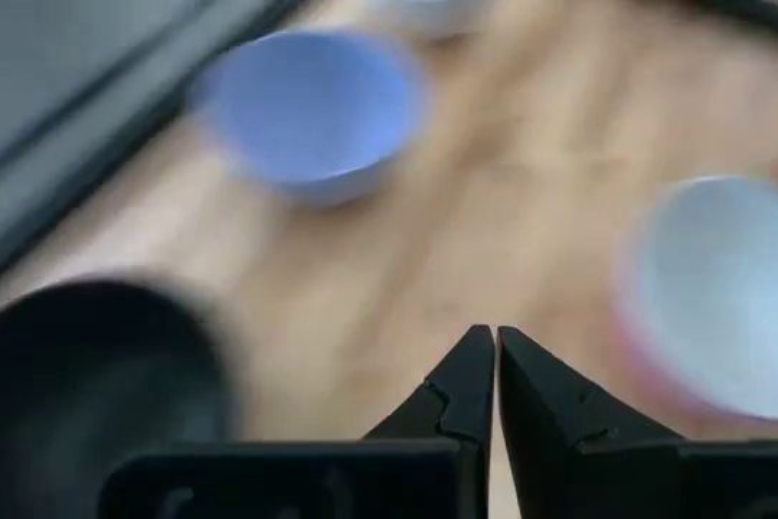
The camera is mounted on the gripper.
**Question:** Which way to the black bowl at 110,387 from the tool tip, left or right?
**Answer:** Pretty sure it's left.

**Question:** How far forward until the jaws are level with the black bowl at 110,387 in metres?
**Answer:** The black bowl at 110,387: 0.144 metres.

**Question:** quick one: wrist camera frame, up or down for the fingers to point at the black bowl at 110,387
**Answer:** Go down to aim at the black bowl at 110,387.

